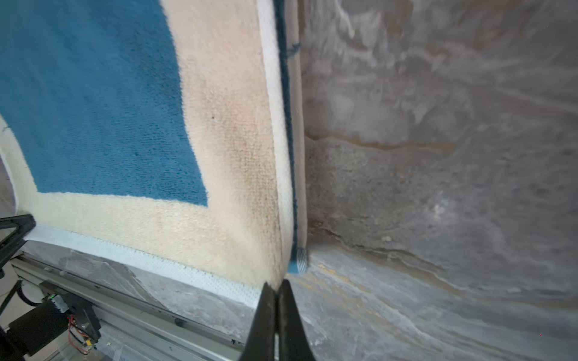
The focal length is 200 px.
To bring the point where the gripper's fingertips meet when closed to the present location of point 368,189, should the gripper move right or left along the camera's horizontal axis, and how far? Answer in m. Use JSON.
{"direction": "right", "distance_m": 0.045}

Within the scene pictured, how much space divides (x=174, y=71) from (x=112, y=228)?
0.466ft

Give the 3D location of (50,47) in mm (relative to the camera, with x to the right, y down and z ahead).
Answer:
(-135, -73, 121)

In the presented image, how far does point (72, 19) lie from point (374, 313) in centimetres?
22.0

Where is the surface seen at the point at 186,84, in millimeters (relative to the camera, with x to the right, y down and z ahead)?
(-42, -40, 94)

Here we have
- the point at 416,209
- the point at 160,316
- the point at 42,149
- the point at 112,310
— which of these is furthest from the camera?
the point at 112,310

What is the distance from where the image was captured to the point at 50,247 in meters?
0.332

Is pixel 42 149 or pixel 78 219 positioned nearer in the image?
pixel 42 149

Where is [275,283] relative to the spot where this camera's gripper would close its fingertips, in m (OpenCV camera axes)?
(0.001, 0.000, 0.008)

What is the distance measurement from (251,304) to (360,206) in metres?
0.099

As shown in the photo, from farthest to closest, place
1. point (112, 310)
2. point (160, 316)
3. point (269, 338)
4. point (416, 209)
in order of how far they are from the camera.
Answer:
point (112, 310), point (160, 316), point (416, 209), point (269, 338)

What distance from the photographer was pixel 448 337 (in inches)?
3.94

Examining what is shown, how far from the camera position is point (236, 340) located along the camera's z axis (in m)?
0.181

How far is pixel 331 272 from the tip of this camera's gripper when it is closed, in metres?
0.040

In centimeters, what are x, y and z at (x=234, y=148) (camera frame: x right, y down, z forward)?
(-2.1, -1.3, 10.1)

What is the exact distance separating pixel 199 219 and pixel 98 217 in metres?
0.111

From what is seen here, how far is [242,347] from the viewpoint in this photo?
0.631 feet

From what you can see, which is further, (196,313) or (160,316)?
(160,316)

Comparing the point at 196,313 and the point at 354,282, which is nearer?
the point at 354,282

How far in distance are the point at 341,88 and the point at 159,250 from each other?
0.519 ft

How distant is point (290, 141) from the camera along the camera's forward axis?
0.098m

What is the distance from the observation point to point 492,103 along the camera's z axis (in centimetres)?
7.0

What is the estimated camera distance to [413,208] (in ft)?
0.295

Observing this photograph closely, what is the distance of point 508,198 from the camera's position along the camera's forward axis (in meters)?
0.076

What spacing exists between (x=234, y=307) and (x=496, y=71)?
7.74 inches

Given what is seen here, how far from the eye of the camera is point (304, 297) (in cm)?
13.2

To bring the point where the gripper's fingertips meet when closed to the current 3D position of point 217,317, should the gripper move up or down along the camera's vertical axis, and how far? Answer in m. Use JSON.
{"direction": "down", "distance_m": 0.068}
